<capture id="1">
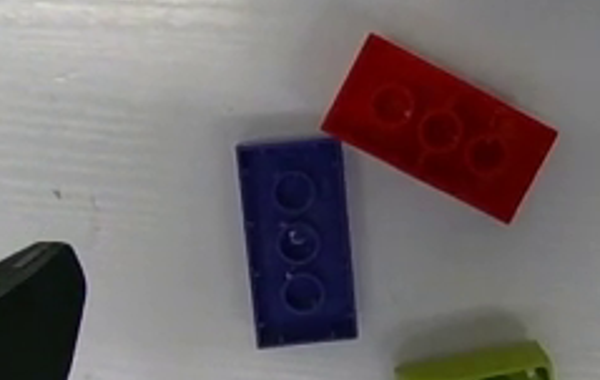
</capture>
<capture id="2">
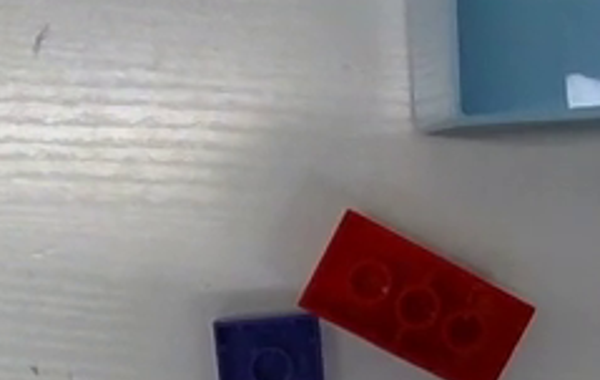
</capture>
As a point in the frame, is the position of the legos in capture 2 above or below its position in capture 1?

below

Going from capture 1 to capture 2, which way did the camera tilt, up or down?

up

